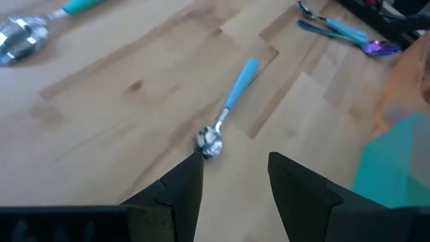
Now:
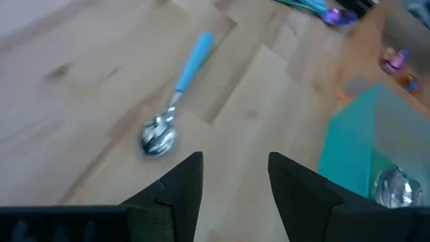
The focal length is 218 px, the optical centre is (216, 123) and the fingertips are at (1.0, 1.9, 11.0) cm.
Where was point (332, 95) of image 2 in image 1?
[370, 122]
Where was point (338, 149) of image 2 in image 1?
[373, 172]
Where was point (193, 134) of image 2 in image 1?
[237, 146]
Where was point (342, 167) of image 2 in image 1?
[377, 189]
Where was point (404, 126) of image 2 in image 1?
out of view
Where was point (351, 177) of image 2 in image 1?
[385, 198]
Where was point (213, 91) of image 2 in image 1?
[256, 110]
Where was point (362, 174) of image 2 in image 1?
[396, 196]
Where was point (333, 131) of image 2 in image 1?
[369, 155]
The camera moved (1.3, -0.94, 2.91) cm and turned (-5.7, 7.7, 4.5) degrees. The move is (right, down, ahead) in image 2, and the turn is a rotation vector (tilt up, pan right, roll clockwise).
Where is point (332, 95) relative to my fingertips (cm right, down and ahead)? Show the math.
Same point in image 1: (370, 122)
Lens distortion: small
With the camera's turn undone = (370, 122) rotated by (5.7, -7.7, -4.5) degrees = (329, 91)
Parallax in y = 91 - 95 = -4 px, too small to triangulate
Depth ≈ 30.9 cm
Right of the camera = (x - centre x) · depth / focal length = (332 - 216) · 30.9 / 218 = 16.4 cm
Down from the camera = (y - centre y) · depth / focal length = (95 - 123) · 30.9 / 218 = -4.0 cm
From the fingertips = (right, down, depth) - fingertips = (16.4, -4.0, 30.9) - (1.0, 1.9, 11.0) = (15.4, -5.9, 19.9) cm
Between the fingers? no
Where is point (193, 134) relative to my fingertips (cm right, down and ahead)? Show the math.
Same point in image 1: (237, 146)
Lens distortion: small
With the camera's turn undone = (237, 146) rotated by (5.7, -7.7, -4.5) degrees = (208, 124)
Parallax in x = 208 - 193 = 15 px
Pixels from centre = 208 - 216 = -8 px
Depth = (focal length · move right - pixels from centre · move ahead) / parallax = (218 · 1.3 - (-8) · 2.91) / 15 = (283.4 - (-23.28)) / 15 = 306.68 / 15 = 20.4 cm
Right of the camera = (x - centre x) · depth / focal length = (193 - 216) · 20.4 / 218 = -2.2 cm
Down from the camera = (y - centre y) · depth / focal length = (134 - 123) · 20.4 / 218 = 1.0 cm
From the fingertips = (right, down, depth) - fingertips = (-2.2, 1.0, 20.4) - (1.0, 1.9, 11.0) = (-3.2, -0.9, 9.4) cm
Between the fingers? no
